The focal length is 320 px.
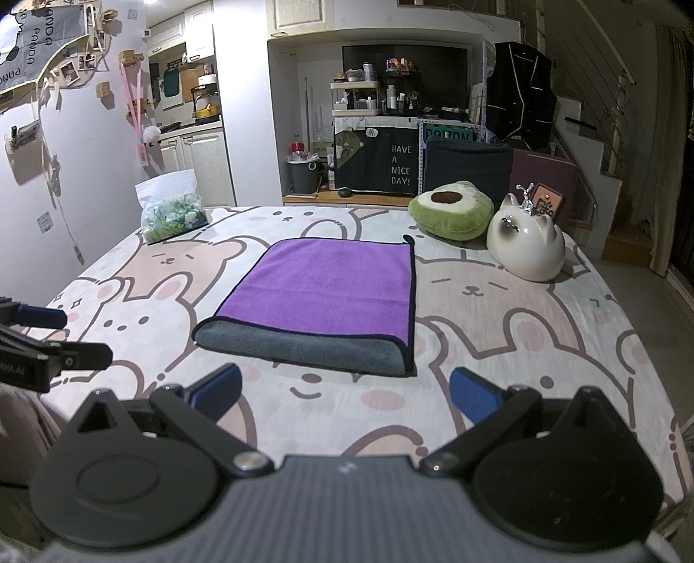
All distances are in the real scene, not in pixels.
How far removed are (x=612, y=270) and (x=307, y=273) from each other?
253.9 centimetres

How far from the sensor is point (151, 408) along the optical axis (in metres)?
0.08

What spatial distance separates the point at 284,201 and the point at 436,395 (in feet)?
7.52

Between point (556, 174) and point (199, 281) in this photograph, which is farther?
point (556, 174)

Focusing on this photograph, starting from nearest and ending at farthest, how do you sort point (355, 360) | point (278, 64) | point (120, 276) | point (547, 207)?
point (355, 360) < point (547, 207) < point (120, 276) < point (278, 64)

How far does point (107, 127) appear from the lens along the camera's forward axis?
84.0cm

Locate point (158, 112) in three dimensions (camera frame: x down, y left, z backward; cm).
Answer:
(-188.5, 194.3, -253.7)

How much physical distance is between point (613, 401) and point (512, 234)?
0.33 meters

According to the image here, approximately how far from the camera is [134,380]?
36.3cm

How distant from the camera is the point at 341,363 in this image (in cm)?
37.8

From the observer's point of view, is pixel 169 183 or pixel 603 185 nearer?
pixel 169 183

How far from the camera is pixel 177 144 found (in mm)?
2259

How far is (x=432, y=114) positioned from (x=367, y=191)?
0.78 m

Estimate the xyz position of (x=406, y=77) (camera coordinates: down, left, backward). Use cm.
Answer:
(-149.2, -41.4, -183.4)

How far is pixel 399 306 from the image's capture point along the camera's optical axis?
0.47m

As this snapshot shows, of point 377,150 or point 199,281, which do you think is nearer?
point 199,281

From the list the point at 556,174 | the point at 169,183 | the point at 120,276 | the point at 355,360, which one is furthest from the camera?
the point at 556,174

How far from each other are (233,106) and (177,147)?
682mm

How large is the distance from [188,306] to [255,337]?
175 millimetres

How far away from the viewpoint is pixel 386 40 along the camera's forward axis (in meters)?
1.83

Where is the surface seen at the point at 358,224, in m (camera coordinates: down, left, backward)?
(-0.156, -0.028, -0.716)

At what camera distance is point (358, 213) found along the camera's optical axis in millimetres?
772

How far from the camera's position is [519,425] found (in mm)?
69
